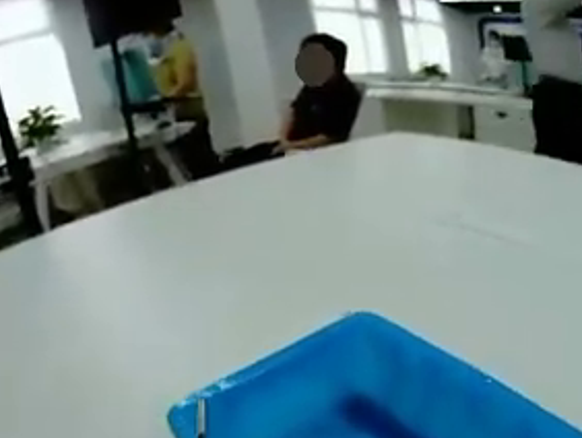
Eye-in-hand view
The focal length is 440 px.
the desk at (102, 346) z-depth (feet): 1
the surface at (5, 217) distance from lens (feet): 6
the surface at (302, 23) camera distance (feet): 14
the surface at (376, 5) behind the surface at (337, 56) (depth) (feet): 12
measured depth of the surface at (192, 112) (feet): 8
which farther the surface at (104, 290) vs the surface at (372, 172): surface at (372, 172)
